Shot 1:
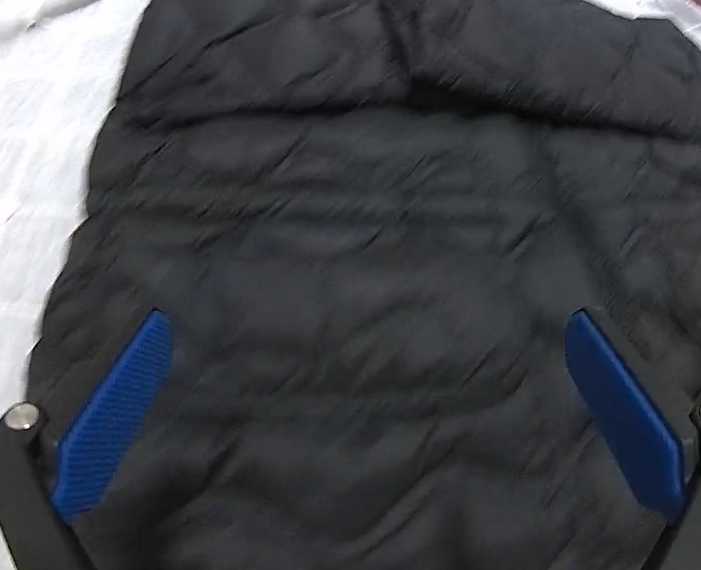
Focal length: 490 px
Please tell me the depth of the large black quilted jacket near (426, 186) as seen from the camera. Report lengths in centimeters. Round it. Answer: 27
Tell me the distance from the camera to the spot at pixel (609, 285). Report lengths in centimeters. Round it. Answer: 25
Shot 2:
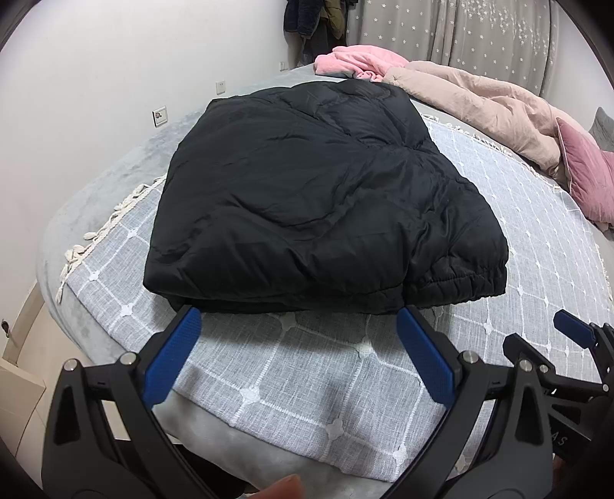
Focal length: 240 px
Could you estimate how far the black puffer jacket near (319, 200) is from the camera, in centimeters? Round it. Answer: 15
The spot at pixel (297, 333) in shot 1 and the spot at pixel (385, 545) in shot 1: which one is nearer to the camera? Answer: spot at pixel (385, 545) in shot 1
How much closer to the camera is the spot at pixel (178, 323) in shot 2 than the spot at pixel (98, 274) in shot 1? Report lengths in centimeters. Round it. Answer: 12
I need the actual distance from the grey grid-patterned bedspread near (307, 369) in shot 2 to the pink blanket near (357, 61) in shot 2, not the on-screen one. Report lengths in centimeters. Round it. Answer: 103
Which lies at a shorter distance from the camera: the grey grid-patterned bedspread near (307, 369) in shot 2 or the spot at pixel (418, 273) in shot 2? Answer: spot at pixel (418, 273) in shot 2
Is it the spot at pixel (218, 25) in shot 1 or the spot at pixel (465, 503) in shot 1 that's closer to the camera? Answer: spot at pixel (465, 503) in shot 1
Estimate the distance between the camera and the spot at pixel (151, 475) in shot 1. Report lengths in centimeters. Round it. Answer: 17
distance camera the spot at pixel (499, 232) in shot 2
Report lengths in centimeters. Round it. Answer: 14
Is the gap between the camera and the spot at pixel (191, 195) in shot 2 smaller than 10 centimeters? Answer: no
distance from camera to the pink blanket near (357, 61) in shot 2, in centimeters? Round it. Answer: 73
